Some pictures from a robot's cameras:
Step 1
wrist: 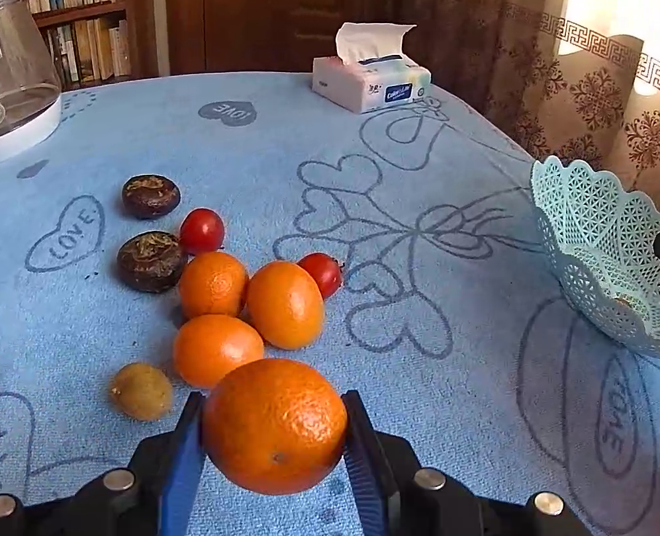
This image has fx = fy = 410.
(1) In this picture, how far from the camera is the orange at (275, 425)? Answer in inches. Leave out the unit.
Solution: 3.6
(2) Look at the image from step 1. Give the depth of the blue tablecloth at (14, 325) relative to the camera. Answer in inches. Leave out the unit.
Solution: 7.3
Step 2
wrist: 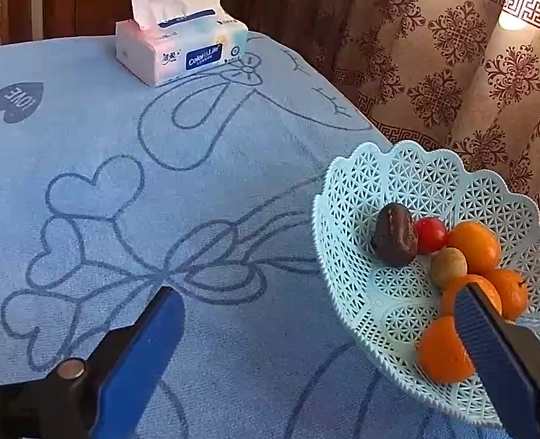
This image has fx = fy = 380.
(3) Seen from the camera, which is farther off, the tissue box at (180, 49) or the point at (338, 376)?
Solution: tissue box at (180, 49)
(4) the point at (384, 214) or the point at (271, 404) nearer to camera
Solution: point at (271, 404)
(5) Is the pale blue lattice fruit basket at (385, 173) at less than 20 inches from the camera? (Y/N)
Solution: Y.
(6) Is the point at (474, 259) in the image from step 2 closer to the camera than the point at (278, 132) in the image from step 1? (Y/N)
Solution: Y.
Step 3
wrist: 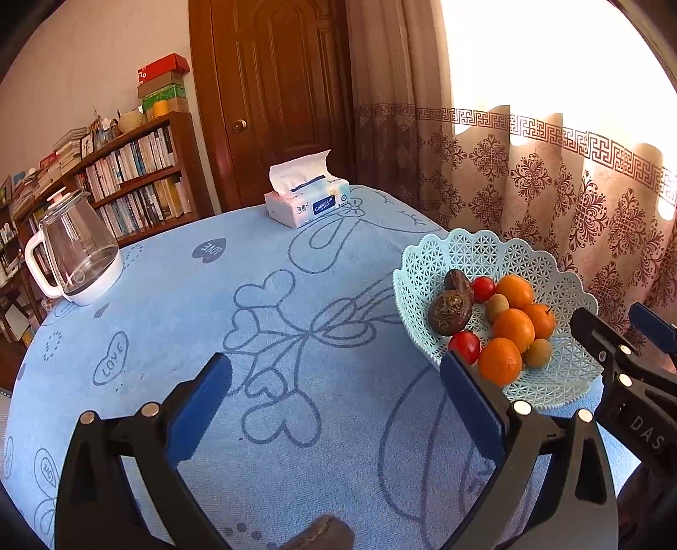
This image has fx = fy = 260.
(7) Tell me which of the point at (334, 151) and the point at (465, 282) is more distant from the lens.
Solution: point at (334, 151)
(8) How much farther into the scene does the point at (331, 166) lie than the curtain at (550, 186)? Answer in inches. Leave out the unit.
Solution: 34.5
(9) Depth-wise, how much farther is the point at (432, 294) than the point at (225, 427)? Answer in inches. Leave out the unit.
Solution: 3.1
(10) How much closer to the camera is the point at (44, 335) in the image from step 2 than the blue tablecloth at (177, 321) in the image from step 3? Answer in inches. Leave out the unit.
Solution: 3.5
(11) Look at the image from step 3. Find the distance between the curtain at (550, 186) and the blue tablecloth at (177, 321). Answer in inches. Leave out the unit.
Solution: 31.2
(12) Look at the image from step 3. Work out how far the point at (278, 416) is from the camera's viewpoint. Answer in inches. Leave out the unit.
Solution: 6.9
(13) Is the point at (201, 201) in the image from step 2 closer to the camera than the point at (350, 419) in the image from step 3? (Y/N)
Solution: N.
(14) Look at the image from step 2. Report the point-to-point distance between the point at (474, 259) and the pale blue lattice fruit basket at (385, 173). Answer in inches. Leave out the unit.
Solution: 3.6
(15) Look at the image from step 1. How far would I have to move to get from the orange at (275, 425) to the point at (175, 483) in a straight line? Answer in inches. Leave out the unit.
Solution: 1.1
